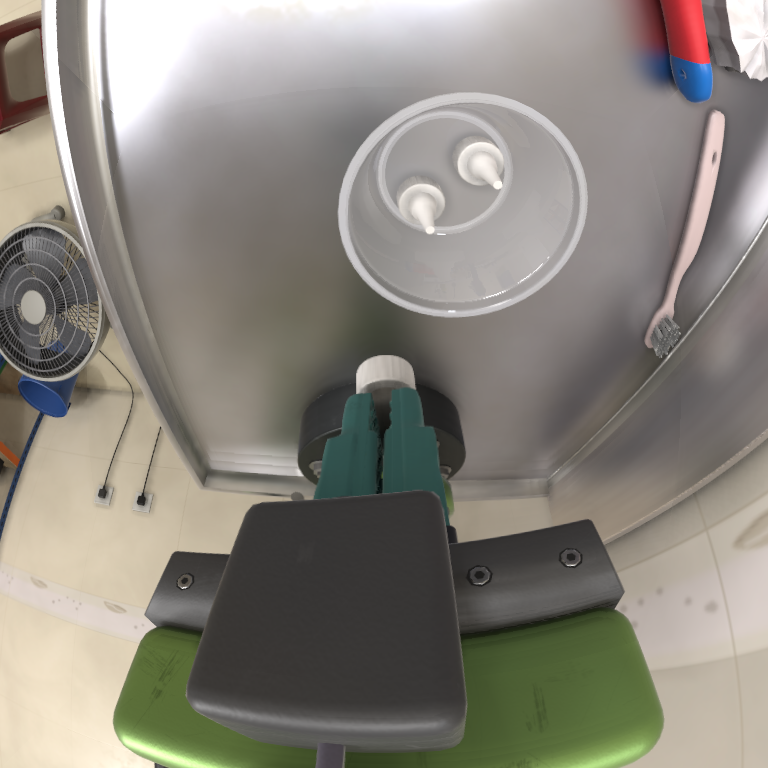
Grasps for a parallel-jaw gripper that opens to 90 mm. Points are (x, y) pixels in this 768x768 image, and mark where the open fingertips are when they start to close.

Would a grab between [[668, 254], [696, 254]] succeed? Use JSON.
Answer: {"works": true}

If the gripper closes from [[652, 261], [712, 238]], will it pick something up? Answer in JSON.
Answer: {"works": true}

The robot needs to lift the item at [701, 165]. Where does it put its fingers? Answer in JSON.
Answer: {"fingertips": [[668, 247], [701, 246]]}

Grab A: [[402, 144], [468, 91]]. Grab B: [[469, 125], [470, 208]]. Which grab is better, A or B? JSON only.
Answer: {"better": "B", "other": "misses"}

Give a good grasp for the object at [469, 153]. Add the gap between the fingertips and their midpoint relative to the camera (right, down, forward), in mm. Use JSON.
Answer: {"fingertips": [[447, 188], [511, 141]], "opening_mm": 44, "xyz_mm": [50, -115, 172]}

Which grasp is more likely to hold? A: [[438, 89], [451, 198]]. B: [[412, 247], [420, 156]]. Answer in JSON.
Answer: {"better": "B", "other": "slips"}

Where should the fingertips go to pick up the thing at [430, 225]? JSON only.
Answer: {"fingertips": [[386, 213], [458, 194]]}

